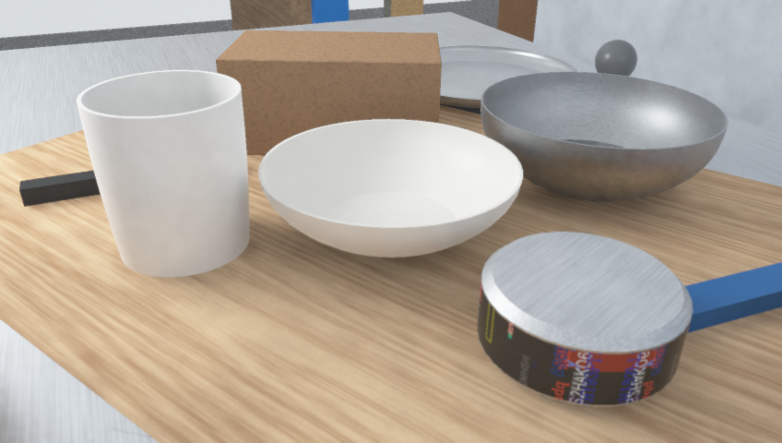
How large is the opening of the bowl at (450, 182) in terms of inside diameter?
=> 14.0 cm.
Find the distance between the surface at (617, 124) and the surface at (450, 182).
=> 15.7 cm.
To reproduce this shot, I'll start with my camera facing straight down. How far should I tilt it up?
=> 61°.
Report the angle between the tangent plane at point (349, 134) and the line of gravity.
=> 20°.
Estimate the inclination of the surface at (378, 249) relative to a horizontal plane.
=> 49°.
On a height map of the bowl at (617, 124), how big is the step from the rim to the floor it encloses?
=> 4.3 cm.
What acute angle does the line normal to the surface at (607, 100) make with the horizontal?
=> 20°.
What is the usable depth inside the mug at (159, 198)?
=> 8.3 cm.
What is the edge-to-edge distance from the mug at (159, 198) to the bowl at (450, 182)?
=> 0.6 cm.
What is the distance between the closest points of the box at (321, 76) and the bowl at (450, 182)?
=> 3.2 cm.
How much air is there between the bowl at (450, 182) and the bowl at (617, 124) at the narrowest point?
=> 0.5 cm.
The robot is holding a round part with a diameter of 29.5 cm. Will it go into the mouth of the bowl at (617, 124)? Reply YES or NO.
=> NO.
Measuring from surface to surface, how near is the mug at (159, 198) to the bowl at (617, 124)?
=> 14.9 cm.
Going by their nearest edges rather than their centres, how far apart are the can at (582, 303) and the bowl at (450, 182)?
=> 1.8 cm.
